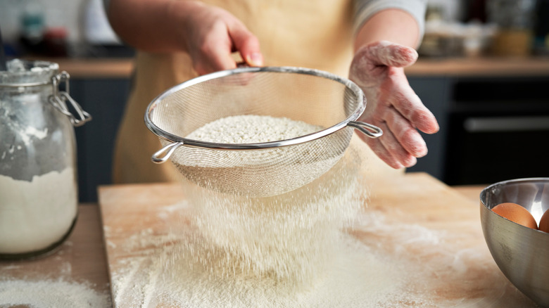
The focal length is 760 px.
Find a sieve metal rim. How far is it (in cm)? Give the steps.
Pixel: (264, 144)
Endpoints: (144, 119), (364, 106)
Apparent size = sqrt((364 - 144)^2 + (119 - 106)^2) = 220 px
True size ≈ 22.2 cm
Depth = focal length * true size / apparent size = 760 * 22.2 / 220 = 76.7 cm
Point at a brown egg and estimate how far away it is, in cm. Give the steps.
Pixel: (516, 214)
Endpoints: (495, 206), (537, 223)
Apparent size = sqrt((537 - 495)^2 + (223 - 206)^2) = 45 px
True size ≈ 4.6 cm
Depth = focal length * true size / apparent size = 760 * 4.6 / 45 = 77.7 cm
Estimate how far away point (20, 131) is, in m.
0.806
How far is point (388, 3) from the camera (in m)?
1.049
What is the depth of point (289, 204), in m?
0.860
